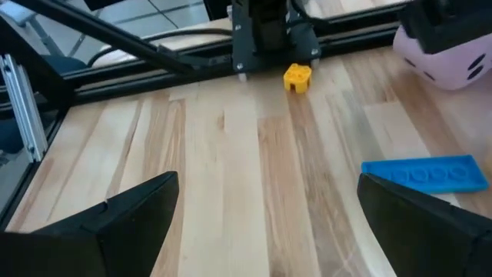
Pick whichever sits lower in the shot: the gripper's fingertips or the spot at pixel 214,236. The spot at pixel 214,236.
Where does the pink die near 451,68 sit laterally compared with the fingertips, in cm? 21.2 centimeters right.
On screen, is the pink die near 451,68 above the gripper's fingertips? Yes.
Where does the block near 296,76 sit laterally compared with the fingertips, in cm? 5.4 centimeters right.
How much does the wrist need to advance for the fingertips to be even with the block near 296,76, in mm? ~245 millimeters.
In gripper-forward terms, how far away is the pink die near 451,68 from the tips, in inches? ~7.3 inches.
